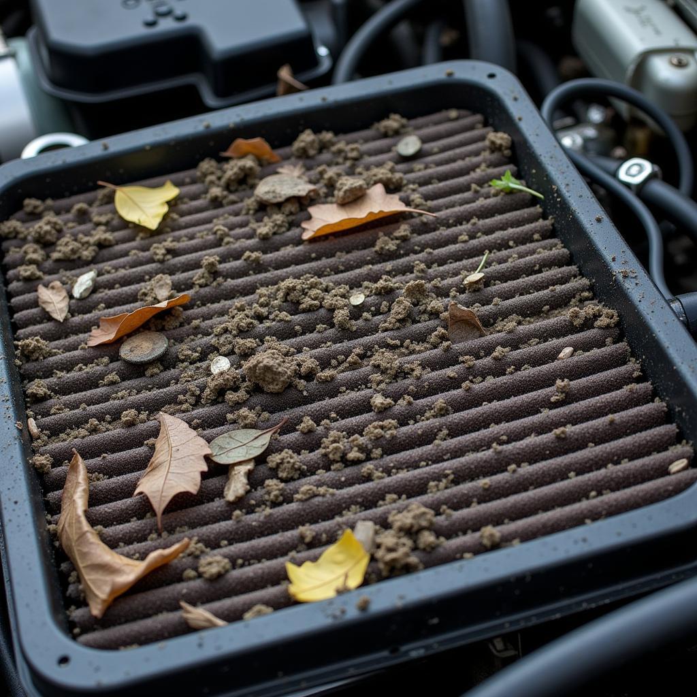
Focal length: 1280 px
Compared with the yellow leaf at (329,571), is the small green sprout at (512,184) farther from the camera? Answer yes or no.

yes

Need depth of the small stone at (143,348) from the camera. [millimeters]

It's 440 mm away.

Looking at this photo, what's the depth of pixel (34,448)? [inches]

Somewhere near 16.5 in.

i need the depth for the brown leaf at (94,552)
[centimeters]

I'd estimate 39.1 cm.

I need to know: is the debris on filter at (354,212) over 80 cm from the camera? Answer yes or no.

no

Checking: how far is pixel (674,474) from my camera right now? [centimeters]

Pixel (674,474) sits about 39.5 cm away.

